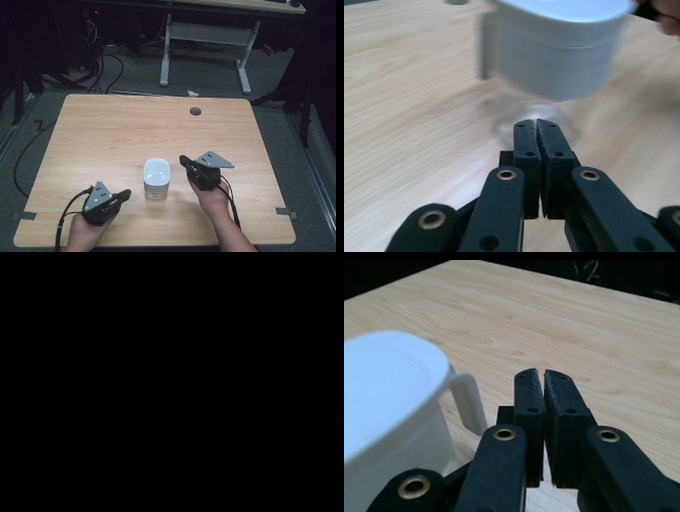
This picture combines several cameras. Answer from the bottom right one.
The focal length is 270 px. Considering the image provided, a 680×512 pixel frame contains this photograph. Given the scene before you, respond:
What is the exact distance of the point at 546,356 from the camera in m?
0.320

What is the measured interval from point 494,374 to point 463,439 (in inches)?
3.53

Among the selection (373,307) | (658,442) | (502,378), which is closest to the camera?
(658,442)

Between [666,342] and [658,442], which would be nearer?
[658,442]

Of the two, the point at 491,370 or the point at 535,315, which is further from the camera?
the point at 535,315

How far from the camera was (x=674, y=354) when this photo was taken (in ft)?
1.034

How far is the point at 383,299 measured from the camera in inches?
18.05

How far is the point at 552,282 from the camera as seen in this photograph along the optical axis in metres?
0.487

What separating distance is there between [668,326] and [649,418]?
18.4 centimetres

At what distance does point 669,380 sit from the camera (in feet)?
0.922

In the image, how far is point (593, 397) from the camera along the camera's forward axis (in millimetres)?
267

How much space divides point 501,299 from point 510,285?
0.196 feet

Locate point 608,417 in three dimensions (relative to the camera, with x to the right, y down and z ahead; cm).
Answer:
(8.8, 2.9, 24.7)

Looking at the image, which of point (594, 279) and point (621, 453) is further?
point (594, 279)

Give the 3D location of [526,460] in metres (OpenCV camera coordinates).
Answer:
(0.003, 0.017, 0.064)

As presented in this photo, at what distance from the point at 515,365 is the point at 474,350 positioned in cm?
6.0

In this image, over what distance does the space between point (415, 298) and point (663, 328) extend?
386 mm

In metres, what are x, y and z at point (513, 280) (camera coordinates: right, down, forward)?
(0.003, -0.196, 0.502)

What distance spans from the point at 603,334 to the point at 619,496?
0.328 meters

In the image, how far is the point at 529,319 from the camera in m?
0.391

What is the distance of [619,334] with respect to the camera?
35.2 centimetres

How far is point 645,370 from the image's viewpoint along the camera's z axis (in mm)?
295

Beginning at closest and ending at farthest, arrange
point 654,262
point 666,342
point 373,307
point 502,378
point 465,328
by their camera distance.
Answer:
point 502,378, point 666,342, point 465,328, point 373,307, point 654,262
